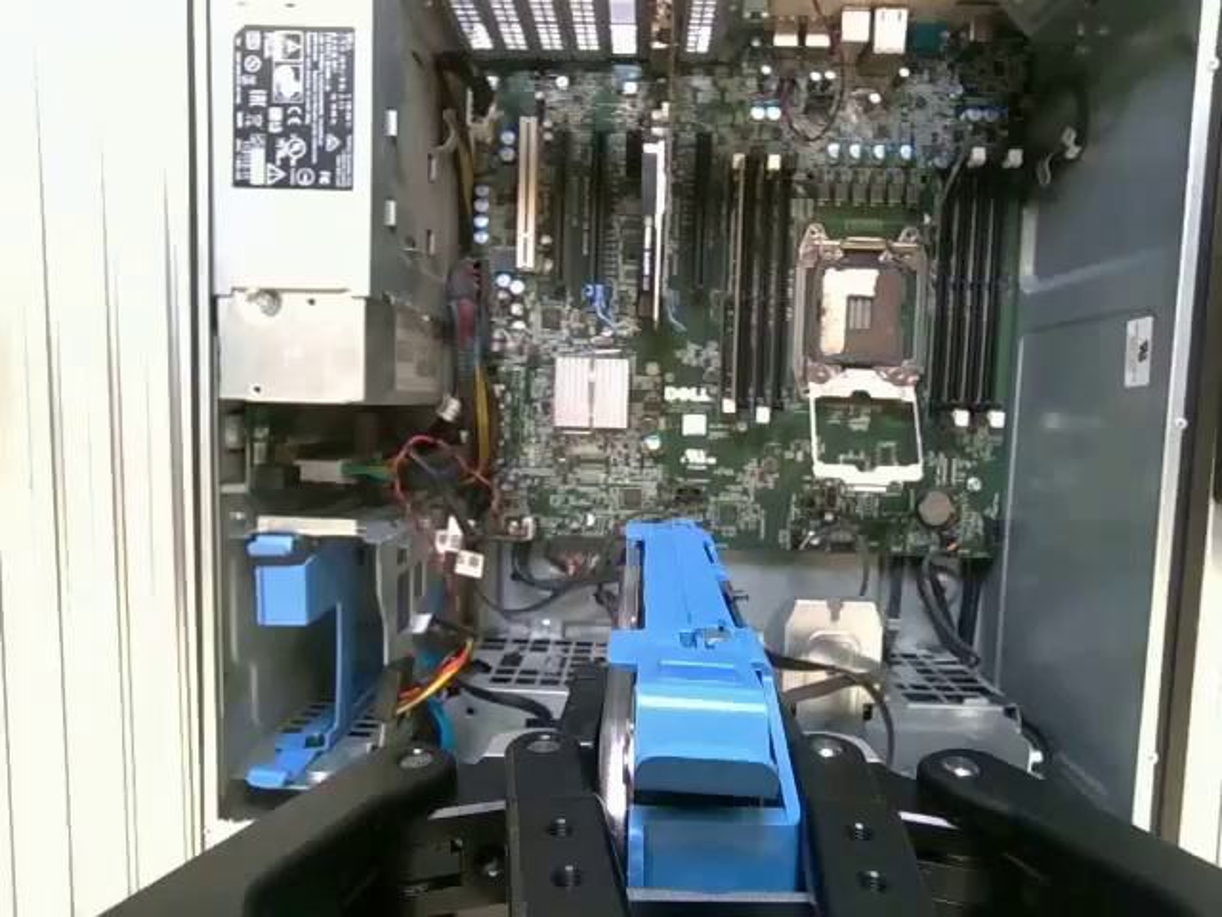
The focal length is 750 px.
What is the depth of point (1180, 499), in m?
0.30
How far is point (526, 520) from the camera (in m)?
0.46
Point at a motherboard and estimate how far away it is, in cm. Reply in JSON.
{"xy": [749, 277], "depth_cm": 44.3}
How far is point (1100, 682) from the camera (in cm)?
34.5
